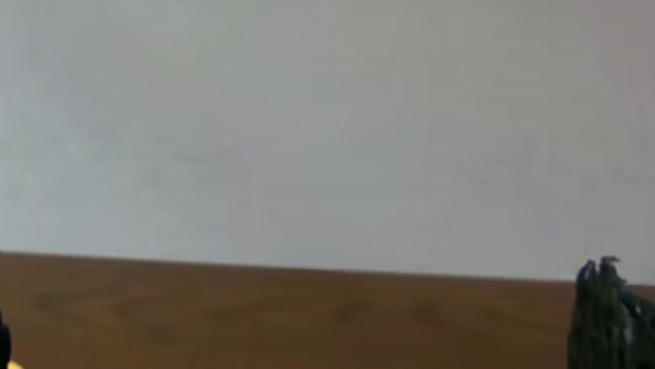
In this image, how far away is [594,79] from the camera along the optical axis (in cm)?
63.5

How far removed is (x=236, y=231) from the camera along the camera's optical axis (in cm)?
70.7

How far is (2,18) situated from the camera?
61.3 centimetres

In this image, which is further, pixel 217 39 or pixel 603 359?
pixel 217 39

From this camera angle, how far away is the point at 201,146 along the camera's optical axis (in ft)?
2.188

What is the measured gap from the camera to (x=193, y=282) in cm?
68.3

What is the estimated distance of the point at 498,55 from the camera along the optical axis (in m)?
0.626

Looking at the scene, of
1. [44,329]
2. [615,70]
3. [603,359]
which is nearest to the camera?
[603,359]

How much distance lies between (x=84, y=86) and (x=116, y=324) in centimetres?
27.5

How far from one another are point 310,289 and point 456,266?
0.605 ft

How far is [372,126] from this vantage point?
657 millimetres

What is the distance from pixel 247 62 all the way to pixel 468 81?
0.814 feet

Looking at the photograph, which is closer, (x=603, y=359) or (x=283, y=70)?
(x=603, y=359)

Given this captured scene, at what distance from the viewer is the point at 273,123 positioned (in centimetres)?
65.6

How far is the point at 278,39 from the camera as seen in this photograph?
621mm

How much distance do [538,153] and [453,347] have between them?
0.240 meters

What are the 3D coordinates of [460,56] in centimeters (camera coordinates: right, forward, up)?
(14.4, 62.6, 14.1)

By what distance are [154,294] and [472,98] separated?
42.6cm

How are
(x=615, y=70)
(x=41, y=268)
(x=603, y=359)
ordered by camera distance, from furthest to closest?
(x=41, y=268), (x=615, y=70), (x=603, y=359)

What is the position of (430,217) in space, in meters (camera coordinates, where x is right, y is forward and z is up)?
(0.121, 0.696, -0.038)

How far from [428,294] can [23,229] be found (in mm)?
516

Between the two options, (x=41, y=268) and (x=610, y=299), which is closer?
(x=610, y=299)

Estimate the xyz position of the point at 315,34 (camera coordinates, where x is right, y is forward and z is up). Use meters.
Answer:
(-0.014, 0.618, 0.167)
